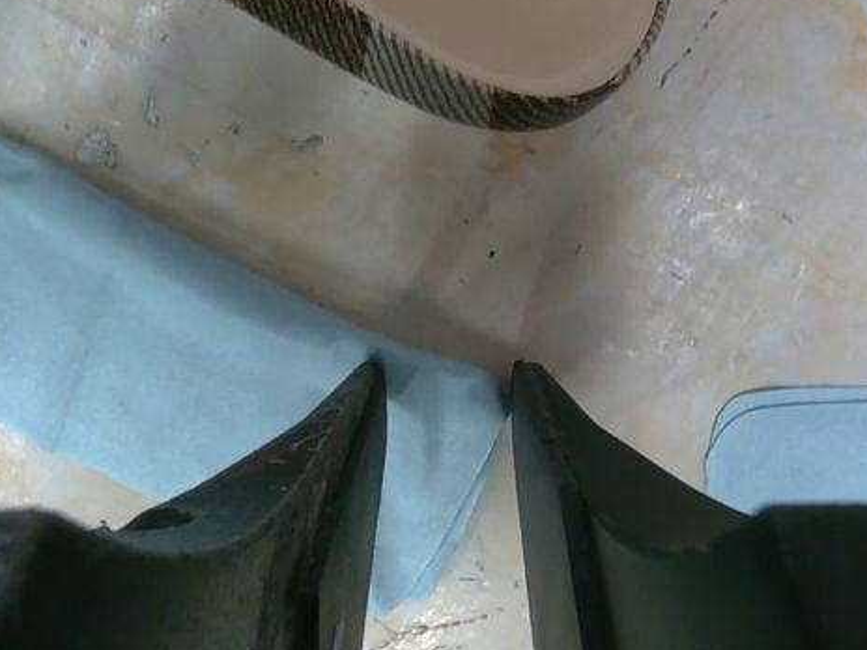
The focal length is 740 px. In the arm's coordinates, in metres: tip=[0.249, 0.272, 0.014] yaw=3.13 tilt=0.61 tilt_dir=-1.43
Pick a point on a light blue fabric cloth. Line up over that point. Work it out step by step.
Light blue fabric cloth: pixel (62, 316)
Spot straight below the gripper: (453, 372)
Gap right in the image ≈ -0.086 m
Gap up in the image ≈ 0.007 m
Image right, in the arm's axes = (cos(yaw), sin(yaw)) = (cos(3.13), sin(3.13)) = (-1.000, 0.012)
Image up, in the arm's axes = (-sin(yaw), cos(yaw)) = (-0.012, -1.000)
Move = gap right × image right + gap up × image up = -0.086 × (-1.000, 0.012) + 0.007 × (-0.012, -1.000) = (0.086, -0.008) m
Goal = tip + move = (0.249, 0.272) + (0.086, -0.008) = (0.335, 0.264) m
Distance to move = √(0.086² + (-0.008)²) = 0.086 m
Lined up before moving (within 0.02 m)? 0.086 ≥ 0.02, so no
